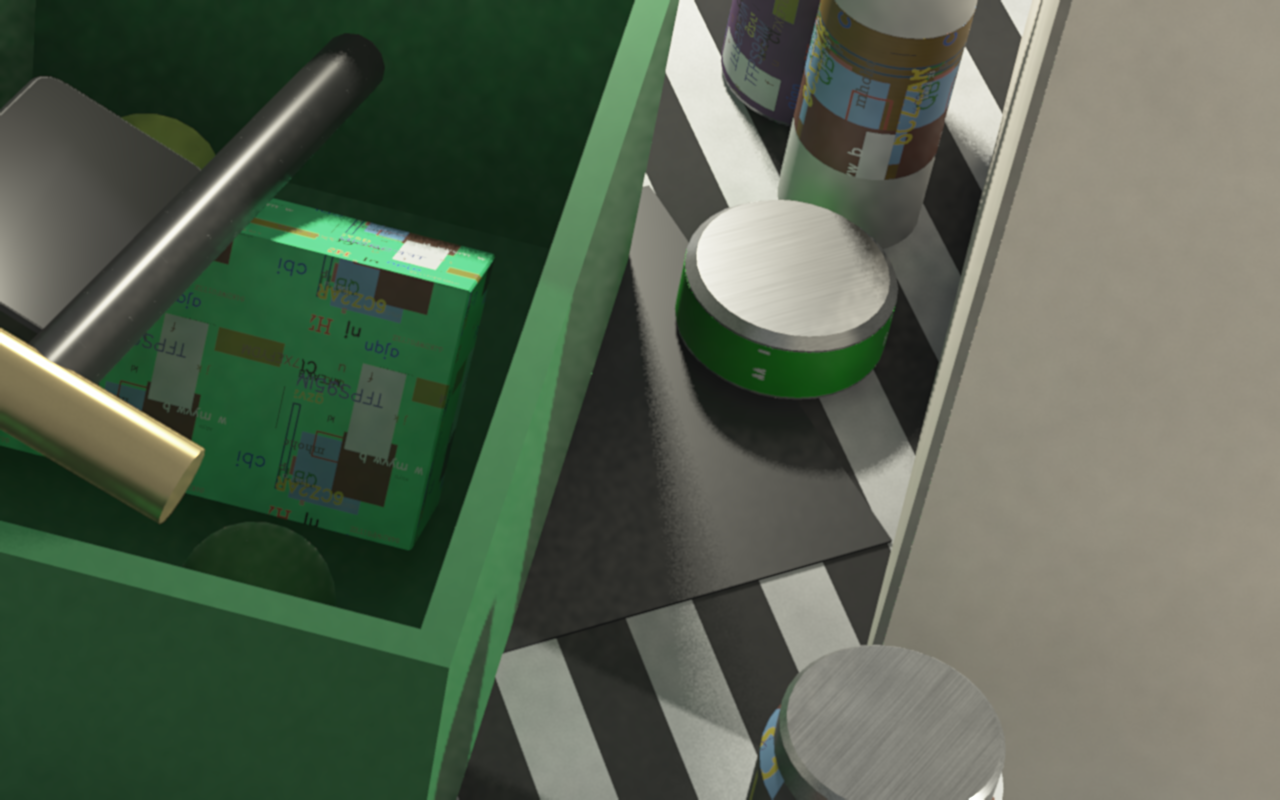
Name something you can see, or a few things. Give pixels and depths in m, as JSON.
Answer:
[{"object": "can", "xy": [785, 299], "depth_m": 1.461}]

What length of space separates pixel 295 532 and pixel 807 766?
0.300m

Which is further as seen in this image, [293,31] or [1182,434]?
[293,31]

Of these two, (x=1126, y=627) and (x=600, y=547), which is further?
(x=600, y=547)

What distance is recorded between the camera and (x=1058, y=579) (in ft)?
4.091

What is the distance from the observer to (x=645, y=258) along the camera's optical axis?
4.978ft

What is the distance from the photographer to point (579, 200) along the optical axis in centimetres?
128.3

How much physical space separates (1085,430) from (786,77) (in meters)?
0.404

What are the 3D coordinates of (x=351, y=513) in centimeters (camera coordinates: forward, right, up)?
(134.2, -10.3, -4.1)

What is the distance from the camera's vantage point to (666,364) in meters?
1.477

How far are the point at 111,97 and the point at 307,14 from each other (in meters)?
0.101

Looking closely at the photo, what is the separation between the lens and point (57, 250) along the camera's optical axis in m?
1.259

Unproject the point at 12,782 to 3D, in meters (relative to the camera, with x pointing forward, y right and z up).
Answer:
(1.213, -0.203, -0.124)

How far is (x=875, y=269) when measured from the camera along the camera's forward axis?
1.481 metres

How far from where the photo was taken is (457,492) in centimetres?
140.8

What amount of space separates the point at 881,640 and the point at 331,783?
21.6 centimetres

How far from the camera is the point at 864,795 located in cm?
114.5

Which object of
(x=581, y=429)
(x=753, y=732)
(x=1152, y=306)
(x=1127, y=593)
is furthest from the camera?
(x=581, y=429)
